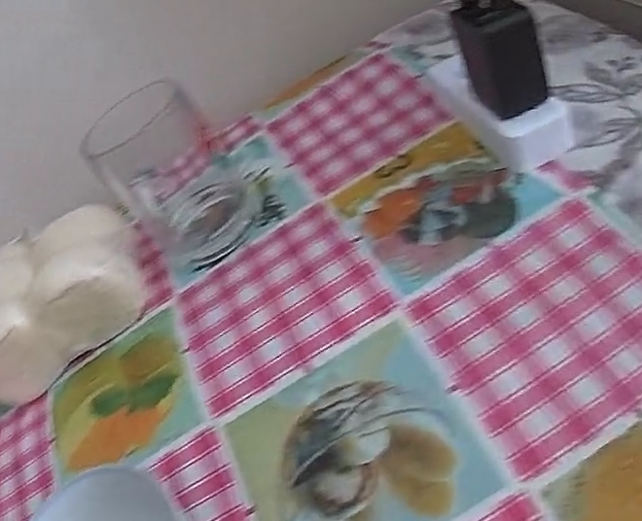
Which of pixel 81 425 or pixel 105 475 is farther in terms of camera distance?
pixel 81 425

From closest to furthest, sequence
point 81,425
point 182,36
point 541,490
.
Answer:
point 541,490 → point 81,425 → point 182,36

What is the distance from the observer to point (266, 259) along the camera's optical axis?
0.403m

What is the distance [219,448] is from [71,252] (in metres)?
0.181

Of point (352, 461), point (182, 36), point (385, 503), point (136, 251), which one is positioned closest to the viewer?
point (385, 503)

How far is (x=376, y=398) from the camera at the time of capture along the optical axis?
0.295 m

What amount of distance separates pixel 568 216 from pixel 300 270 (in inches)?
6.60

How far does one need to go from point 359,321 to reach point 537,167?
0.497 ft

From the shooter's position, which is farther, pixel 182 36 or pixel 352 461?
pixel 182 36

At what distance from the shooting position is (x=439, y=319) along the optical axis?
31.2 cm

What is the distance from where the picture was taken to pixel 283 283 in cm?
37.6

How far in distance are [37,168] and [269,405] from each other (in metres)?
0.380

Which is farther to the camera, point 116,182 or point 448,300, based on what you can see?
point 116,182

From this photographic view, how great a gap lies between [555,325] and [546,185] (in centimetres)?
10.1

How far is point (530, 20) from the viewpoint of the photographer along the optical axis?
309 mm

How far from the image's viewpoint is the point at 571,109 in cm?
38.0

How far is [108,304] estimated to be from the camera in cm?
39.5

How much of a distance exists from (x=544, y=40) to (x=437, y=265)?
252 mm

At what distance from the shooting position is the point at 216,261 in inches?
16.81

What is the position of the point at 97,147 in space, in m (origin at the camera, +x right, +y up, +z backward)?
(-0.152, 0.083, -0.390)

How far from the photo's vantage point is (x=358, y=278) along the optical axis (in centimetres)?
35.2

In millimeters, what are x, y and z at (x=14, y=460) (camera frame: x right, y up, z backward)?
(-224, -140, -376)

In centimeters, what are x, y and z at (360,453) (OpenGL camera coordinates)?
(2.0, -9.3, -27.8)
